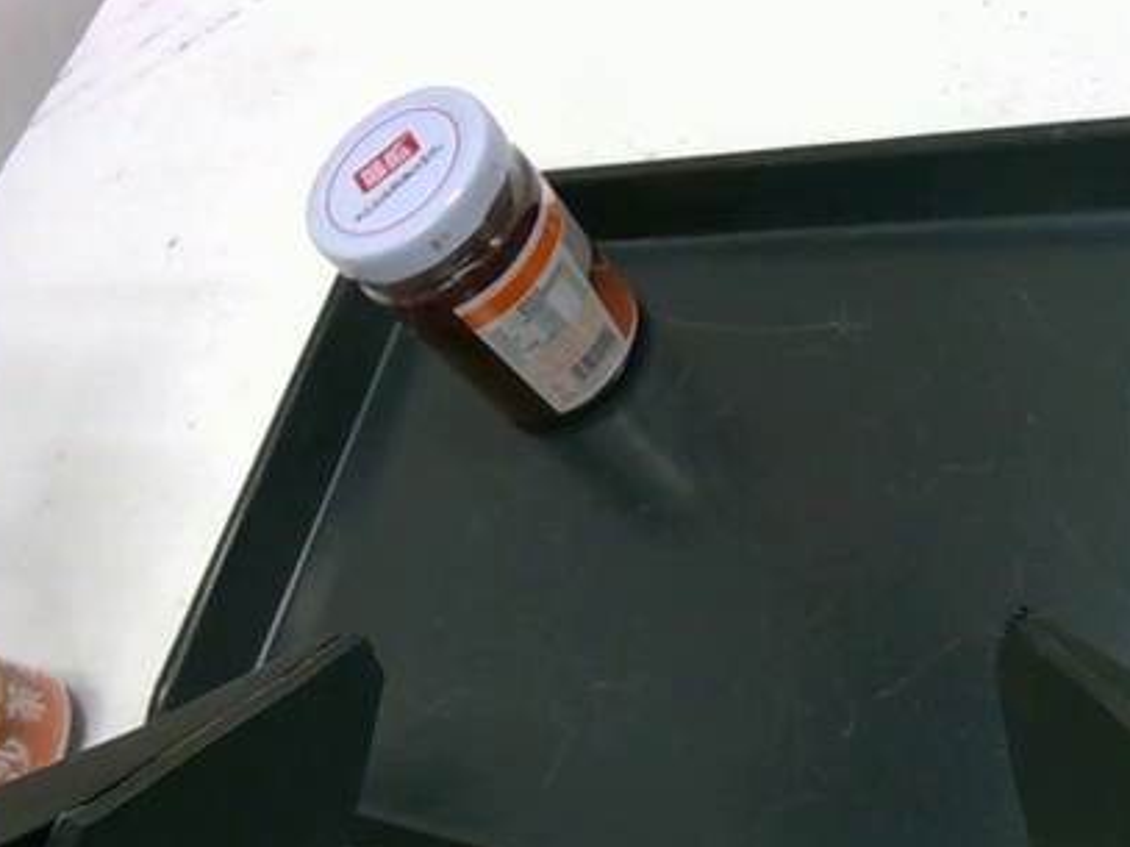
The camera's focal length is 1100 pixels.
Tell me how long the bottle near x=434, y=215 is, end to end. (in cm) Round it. close to 11 centimetres
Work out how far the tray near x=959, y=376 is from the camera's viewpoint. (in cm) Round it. About 31 centimetres from the camera.
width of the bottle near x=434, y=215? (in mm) Best guess: 55 millimetres.
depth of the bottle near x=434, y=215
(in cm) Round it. Depth: 29 centimetres.
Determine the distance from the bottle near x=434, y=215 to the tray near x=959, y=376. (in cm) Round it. approx 15 centimetres
